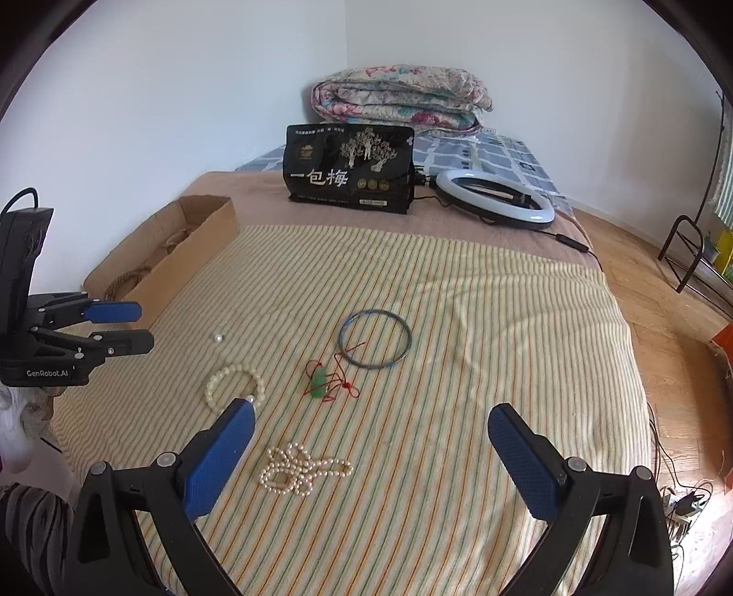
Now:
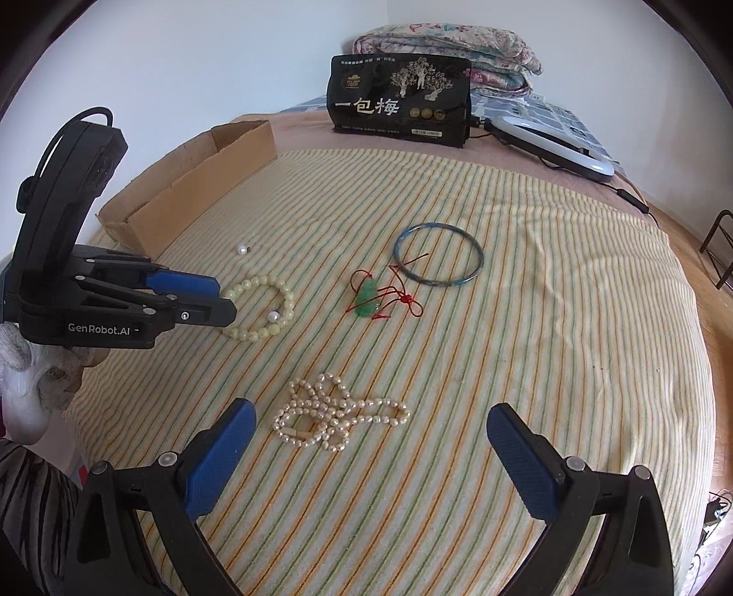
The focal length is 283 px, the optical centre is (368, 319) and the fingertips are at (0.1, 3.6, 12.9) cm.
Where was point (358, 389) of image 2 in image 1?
[316, 453]
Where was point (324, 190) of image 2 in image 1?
[281, 274]
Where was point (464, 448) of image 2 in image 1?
[393, 490]
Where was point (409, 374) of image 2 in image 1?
[351, 440]
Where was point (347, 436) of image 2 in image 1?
[311, 485]
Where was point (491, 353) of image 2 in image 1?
[414, 420]
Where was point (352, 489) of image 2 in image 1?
[317, 520]
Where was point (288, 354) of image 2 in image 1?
[264, 428]
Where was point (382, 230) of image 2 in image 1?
[329, 319]
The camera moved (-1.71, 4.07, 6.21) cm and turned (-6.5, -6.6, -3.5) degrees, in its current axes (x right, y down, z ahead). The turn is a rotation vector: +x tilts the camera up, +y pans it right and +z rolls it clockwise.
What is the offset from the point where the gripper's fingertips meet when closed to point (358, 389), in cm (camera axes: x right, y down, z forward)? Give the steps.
Match in image 1: (316, 453)
Lens distortion: too large to triangulate
Depth ≈ 15.4 cm
Right of the camera = (x - centre x) · depth / focal length = (358 - 368) · 15.4 / 283 = -0.5 cm
Down from the camera = (y - centre y) · depth / focal length = (389 - 319) · 15.4 / 283 = 3.8 cm
Offset = (right, down, depth) - fingertips = (-0.5, 3.8, 15.4) - (0.1, 3.6, 12.9) = (-0.6, 0.2, 2.5) cm
Between the fingers? no
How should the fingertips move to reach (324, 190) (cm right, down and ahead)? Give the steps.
Match in image 1: (281, 274)
Lens distortion: too large to triangulate
Depth ≈ 28.3 cm
Right of the camera ≈ -4.8 cm
Down from the camera ≈ -14.1 cm
Offset = (right, down, depth) - fingertips = (-4.8, -14.1, 28.3) - (0.1, 3.6, 12.9) = (-4.9, -17.7, 15.4) cm
Between the fingers? no
